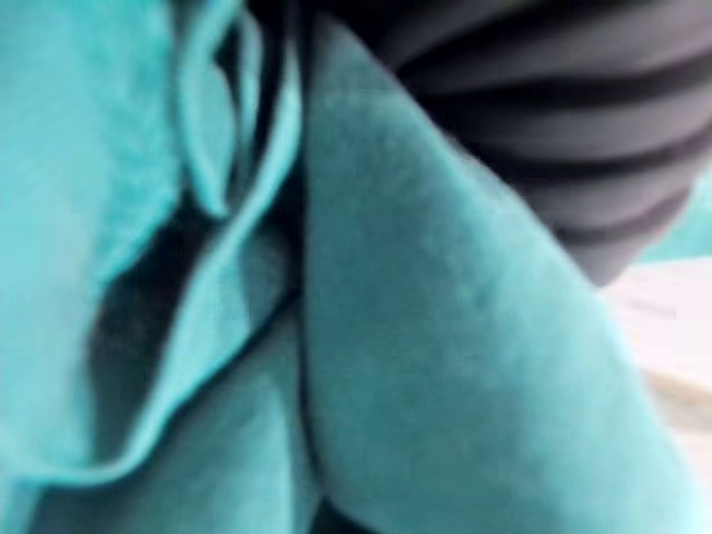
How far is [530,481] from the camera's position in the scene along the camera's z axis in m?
0.041

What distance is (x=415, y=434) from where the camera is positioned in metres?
0.046

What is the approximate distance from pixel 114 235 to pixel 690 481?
0.079 meters

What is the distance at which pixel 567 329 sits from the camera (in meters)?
0.047

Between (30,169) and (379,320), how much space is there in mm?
40

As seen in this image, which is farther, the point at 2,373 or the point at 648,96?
the point at 648,96

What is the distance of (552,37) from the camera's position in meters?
0.047

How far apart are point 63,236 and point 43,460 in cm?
2.4

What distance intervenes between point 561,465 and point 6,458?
60mm

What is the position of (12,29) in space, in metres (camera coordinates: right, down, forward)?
(-0.032, -0.023, 0.030)

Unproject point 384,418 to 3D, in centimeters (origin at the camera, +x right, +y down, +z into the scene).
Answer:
(0.3, 2.0, 4.6)

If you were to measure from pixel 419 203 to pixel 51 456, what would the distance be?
2.04 inches

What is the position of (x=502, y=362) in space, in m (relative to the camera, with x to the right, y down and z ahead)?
(0.019, 0.012, 0.046)

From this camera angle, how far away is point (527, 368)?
1.91 inches

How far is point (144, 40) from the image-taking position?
3.9cm

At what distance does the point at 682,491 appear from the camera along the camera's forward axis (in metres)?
0.041

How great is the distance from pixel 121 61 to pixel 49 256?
0.023 m

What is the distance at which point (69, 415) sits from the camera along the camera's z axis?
0.038m

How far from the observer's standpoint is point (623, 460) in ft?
0.136

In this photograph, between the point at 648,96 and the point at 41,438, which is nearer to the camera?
the point at 41,438
